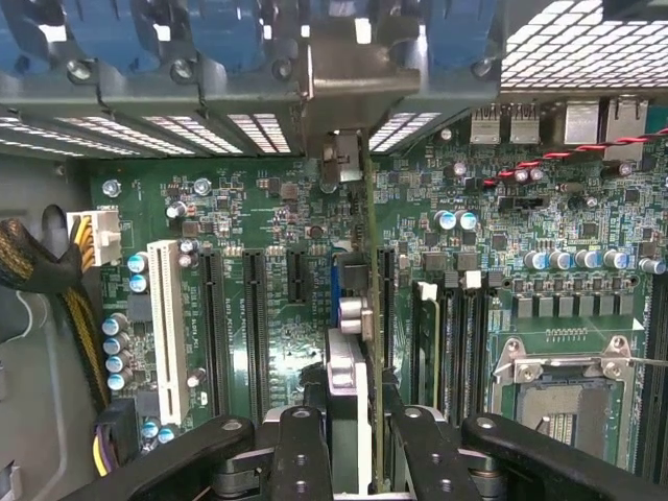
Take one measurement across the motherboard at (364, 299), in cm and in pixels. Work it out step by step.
True size ≈ 27.6 cm
Edges: (103, 293), (651, 307)
Size in the image = sqrt((651 - 103)^2 + (307 - 293)^2) = 548 px
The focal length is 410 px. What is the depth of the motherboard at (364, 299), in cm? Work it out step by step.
Depth = focal length * true size / size in the image = 410 * 27.6 / 548 = 20.6 cm
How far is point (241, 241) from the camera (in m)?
0.197
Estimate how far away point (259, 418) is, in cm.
20.7
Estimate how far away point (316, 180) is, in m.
0.195
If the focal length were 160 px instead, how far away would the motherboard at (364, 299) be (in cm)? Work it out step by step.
Depth = focal length * true size / size in the image = 160 * 27.6 / 548 = 8.1 cm
